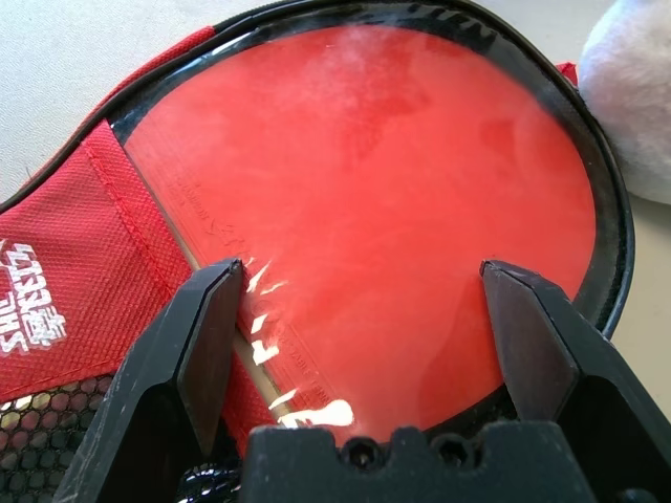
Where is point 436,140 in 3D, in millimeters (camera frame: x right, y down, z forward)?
(39, -40, 149)

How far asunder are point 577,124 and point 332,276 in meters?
0.113

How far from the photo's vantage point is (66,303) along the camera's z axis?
0.112m

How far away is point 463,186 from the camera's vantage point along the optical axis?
5.59 inches

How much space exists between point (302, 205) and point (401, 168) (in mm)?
37

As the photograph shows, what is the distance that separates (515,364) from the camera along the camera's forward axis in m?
0.101

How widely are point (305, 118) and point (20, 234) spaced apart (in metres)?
0.098

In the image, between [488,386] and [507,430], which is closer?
[507,430]

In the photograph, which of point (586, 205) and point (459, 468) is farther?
point (586, 205)

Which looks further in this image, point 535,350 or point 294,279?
point 294,279

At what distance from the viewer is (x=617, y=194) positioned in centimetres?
14.4

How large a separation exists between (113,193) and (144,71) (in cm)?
5.1

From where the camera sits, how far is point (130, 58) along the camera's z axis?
0.173 metres

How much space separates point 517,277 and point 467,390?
36mm

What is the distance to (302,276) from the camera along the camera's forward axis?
0.126 m

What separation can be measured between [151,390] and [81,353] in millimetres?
48

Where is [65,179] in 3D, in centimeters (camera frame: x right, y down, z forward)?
(-8.5, -2.3, 13.2)

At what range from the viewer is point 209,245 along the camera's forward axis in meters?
0.128

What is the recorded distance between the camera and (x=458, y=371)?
0.386 ft

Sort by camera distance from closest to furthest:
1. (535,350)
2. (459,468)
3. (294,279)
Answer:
(459,468)
(535,350)
(294,279)

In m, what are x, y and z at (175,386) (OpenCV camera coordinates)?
(-0.029, 0.025, 0.077)

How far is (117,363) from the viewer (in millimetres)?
110

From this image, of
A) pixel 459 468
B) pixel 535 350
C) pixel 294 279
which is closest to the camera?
pixel 459 468
